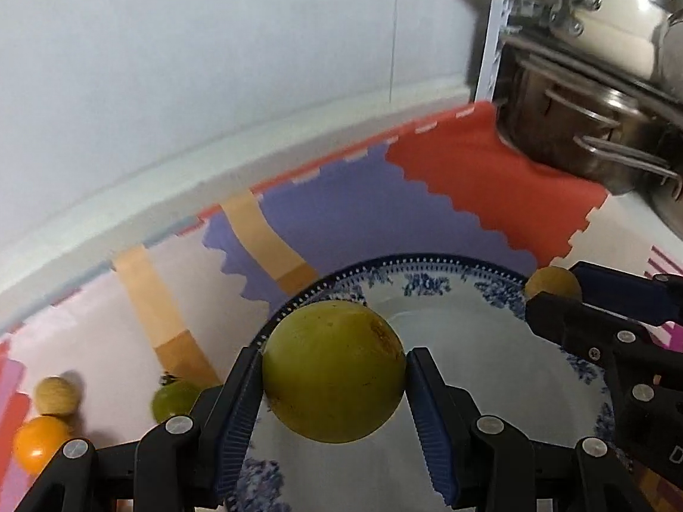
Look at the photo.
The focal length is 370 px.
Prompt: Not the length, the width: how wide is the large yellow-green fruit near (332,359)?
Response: 4.2 cm

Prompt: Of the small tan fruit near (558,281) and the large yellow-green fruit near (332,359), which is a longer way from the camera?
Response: the small tan fruit

